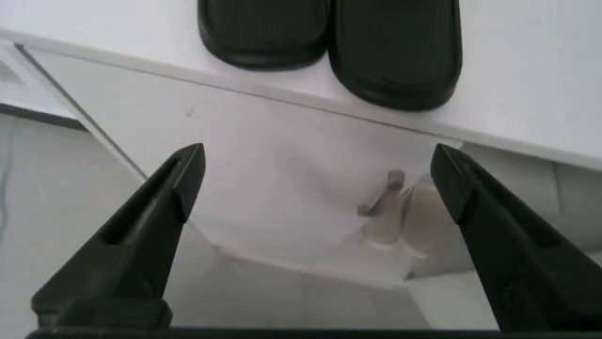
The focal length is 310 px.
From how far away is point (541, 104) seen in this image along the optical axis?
22.6cm

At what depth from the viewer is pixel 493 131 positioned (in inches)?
8.54

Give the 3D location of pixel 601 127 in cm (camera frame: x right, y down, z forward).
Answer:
(22.1, -3.1, 22.4)

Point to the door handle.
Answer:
(381, 200)

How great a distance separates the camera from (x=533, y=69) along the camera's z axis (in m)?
0.237

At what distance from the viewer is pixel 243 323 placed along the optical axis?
743mm

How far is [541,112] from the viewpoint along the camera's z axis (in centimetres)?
22.4

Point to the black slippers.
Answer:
(329, 28)

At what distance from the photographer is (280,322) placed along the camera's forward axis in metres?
0.752

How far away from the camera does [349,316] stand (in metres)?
0.771

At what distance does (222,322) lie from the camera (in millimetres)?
739

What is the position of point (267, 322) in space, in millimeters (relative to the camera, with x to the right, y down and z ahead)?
(-77, 372, 749)
